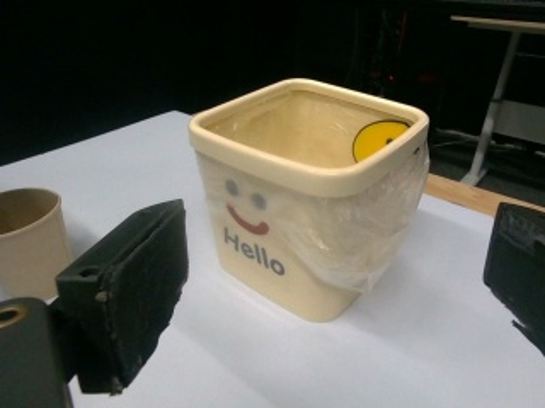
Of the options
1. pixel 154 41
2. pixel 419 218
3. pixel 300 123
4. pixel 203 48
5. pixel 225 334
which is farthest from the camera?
pixel 203 48

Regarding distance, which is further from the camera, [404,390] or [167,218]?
[404,390]

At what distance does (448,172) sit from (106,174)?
1.583 metres

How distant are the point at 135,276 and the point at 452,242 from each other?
387mm

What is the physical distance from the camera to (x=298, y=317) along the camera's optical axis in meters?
0.316

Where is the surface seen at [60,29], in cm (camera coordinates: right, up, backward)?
(-39.0, 32.2, -70.8)

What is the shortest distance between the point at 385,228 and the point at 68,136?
0.709 m

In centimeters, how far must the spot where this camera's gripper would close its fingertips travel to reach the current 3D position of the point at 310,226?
13.6

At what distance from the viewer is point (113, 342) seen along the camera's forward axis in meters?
0.066

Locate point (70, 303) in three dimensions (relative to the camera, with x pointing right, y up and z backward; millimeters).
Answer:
(-34, -17, -65)

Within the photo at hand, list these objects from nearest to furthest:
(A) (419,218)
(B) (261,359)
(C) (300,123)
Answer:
(B) (261,359) → (C) (300,123) → (A) (419,218)

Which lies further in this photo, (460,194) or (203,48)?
(203,48)

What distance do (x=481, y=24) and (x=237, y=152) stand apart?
1.191 metres

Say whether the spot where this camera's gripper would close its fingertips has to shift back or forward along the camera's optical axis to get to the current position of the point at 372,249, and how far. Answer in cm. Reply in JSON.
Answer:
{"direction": "forward", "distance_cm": 14.8}

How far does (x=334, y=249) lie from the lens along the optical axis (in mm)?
250

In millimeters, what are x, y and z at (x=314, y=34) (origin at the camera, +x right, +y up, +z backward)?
(168, 674, -1459)

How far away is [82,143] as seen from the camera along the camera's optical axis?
631mm

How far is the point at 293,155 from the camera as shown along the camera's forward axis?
398 millimetres

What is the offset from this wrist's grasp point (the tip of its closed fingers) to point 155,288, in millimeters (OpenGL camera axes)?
(-41, -11, 32)

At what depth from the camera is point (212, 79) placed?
105.6cm

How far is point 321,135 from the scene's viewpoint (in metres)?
0.389

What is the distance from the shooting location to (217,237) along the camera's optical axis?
34.4 centimetres

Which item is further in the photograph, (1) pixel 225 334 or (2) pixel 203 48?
(2) pixel 203 48

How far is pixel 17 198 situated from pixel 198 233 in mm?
166

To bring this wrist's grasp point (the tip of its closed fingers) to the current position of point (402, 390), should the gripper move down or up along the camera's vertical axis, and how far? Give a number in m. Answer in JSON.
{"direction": "down", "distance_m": 0.127}

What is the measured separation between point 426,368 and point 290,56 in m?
1.270

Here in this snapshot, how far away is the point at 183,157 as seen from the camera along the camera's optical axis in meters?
0.579
